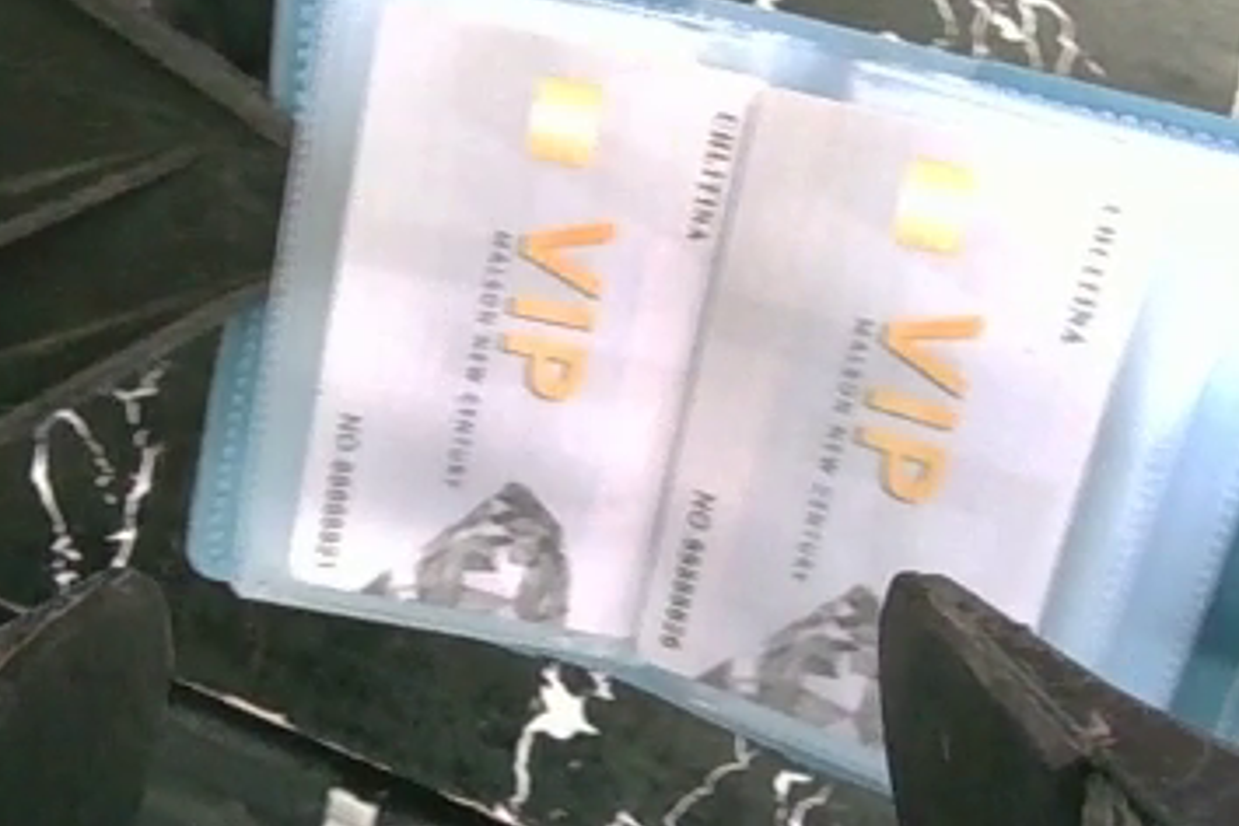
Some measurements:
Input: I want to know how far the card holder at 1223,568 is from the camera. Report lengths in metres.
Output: 0.203 metres.
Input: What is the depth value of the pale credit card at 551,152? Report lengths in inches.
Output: 7.9 inches.
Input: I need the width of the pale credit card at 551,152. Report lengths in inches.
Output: 2.0 inches.
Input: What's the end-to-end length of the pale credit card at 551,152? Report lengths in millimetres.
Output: 82 millimetres.
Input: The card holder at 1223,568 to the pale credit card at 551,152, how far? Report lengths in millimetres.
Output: 106 millimetres.
